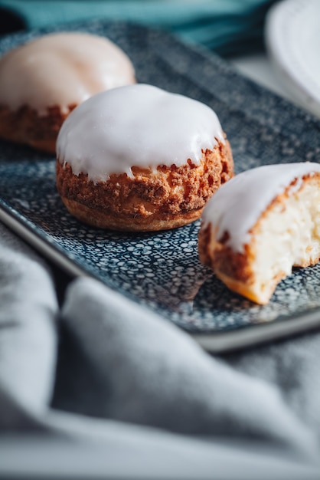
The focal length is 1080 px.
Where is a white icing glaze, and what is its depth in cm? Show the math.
Position in the image: (136, 132)
Endpoints: (57, 141), (219, 123)
Apparent size = sqrt((219 - 57)**2 + (141 - 123)**2) = 163 px
Real size ~ 6.4 cm
Depth = focal length * real size / apparent size = 1080 * 6.4 / 163 = 42.4 cm
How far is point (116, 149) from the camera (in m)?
0.419
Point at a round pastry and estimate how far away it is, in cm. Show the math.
Position in the image: (141, 159)
Endpoints: (57, 167), (230, 150)
Apparent size = sqrt((230 - 57)**2 + (167 - 150)**2) = 174 px
Real size ~ 6.9 cm
Depth = focal length * real size / apparent size = 1080 * 6.9 / 174 = 42.8 cm
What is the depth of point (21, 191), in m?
0.470
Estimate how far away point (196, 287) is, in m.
0.387
